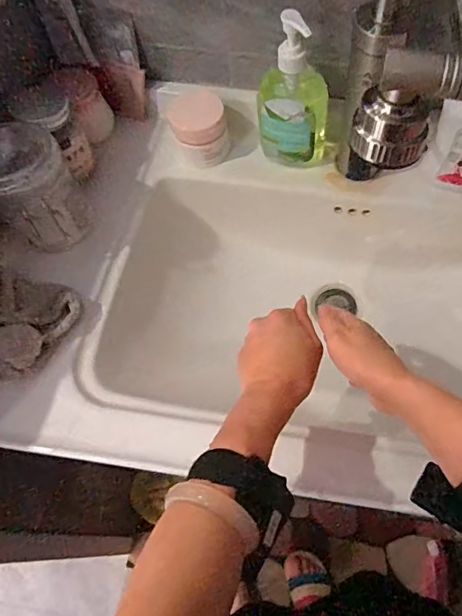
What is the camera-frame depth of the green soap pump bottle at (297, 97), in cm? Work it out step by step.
Opposite edges: (299, 13), (288, 166)
True size parallel to the image plane ≈ 17.9 cm
Size in pixels = √((299 − 288)² + (166 − 13)²) = 153 px
Focal length ≈ 470 px
Depth = focal length × true size / size in pixels = 470 × 17.9 / 153 = 55.0 cm
